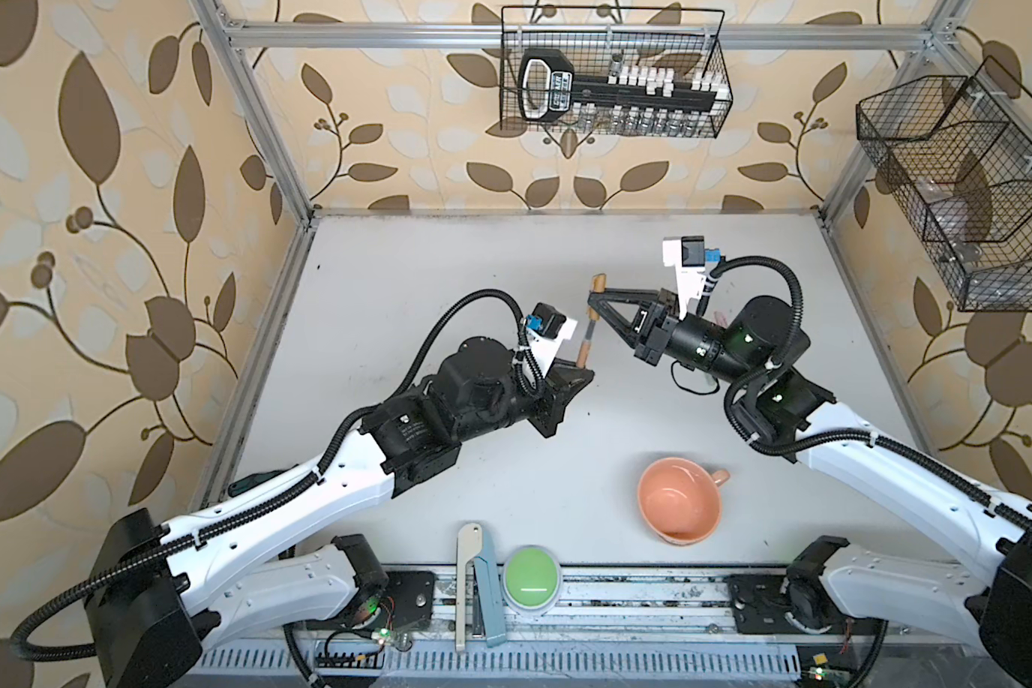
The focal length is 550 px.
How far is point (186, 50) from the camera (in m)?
0.876
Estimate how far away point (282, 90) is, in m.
1.039
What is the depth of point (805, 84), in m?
1.019
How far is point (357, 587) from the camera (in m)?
0.633
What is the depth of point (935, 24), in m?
0.905
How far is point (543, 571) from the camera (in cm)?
75.8
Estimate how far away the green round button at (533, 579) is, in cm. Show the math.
Opposite edges: (503, 579), (563, 579)
True size ≈ 8.2 cm
Size in the image = 563 - 503 = 60 px
Depth = focal length · true size / size in the image = 550 · 8.2 / 60 = 75.2 cm
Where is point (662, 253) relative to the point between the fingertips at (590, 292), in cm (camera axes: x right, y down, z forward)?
7.5, -4.6, -4.8
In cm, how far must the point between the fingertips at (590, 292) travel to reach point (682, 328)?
11.5
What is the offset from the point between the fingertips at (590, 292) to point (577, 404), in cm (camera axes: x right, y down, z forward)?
-1.4, 14.2, 2.6
